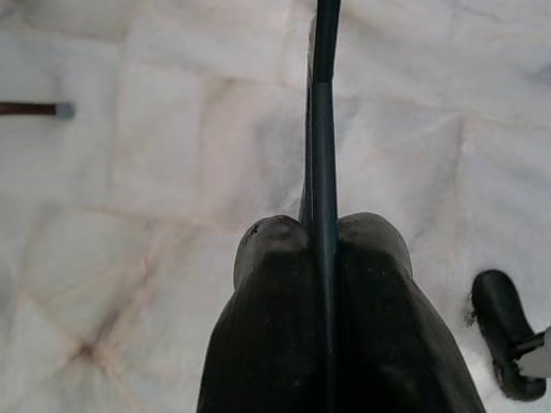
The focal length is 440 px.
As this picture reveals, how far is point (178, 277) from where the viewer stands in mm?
681

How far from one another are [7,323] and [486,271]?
0.751 meters

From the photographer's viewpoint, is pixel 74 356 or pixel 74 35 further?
pixel 74 35

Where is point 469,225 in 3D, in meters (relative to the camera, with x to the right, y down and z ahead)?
(0.310, 0.030, 0.675)

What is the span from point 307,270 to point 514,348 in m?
0.623

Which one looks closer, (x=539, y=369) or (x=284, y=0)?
(x=539, y=369)

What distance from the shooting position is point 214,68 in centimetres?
73.6

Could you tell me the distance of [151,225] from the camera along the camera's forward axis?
2.284 ft

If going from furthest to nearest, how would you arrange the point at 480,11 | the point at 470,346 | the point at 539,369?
the point at 480,11
the point at 470,346
the point at 539,369

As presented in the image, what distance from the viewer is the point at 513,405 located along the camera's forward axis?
24.62 inches

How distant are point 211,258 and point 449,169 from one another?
0.410 meters

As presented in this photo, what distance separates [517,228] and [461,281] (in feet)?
0.420

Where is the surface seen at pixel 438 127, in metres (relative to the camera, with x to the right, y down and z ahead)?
(0.271, -0.131, 0.704)

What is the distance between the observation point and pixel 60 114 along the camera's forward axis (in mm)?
755

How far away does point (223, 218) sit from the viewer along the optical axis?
694 mm

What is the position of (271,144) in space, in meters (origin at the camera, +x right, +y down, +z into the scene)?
(-0.006, -0.102, 0.710)

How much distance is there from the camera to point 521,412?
623 mm

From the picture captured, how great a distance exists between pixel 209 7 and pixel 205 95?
0.167 metres

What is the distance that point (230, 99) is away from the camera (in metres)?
0.725

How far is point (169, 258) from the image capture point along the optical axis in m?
0.687

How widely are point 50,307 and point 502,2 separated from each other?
3.015ft

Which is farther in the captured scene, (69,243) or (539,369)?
(69,243)

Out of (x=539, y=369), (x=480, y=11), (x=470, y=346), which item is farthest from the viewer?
(x=480, y=11)
